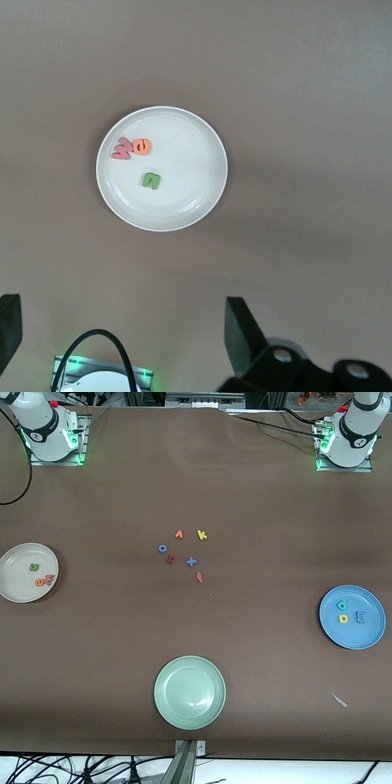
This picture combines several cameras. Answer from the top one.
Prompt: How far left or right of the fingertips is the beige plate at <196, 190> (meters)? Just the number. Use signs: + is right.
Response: 0.090

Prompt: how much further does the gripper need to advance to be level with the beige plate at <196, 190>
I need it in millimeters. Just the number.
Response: 389

